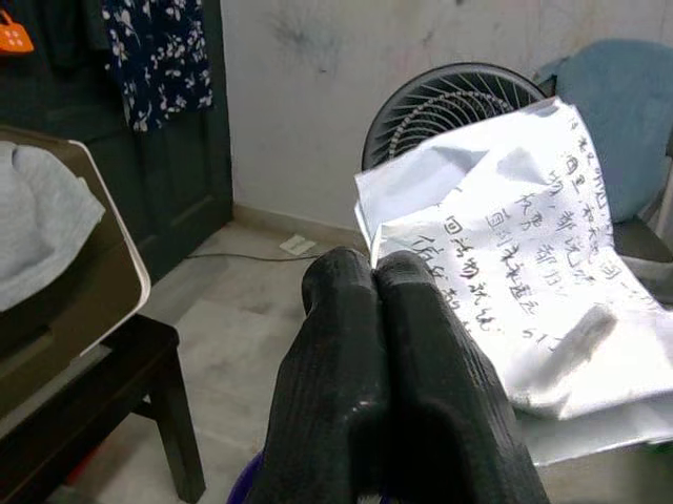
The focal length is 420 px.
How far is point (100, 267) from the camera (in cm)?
44.1
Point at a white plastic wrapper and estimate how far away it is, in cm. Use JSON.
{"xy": [512, 235], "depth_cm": 11.8}
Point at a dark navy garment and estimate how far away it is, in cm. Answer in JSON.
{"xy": [160, 68], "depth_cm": 97.5}
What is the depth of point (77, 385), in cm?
50.7
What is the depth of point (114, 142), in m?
0.99
